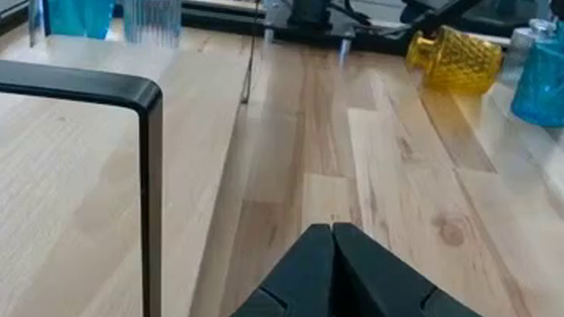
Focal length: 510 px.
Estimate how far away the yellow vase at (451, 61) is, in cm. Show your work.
Actual size ≈ 10.7 cm
Opposite edges: (411, 46), (495, 78)
Size in the image = √((495 - 411)² + (78 - 46)²) = 90 px
Distance from the camera = focal length × actual size / size in the image = 510 × 10.7 / 90 = 60.6 cm
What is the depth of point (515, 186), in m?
0.44
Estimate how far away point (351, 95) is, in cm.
57.6
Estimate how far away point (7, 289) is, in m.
0.22
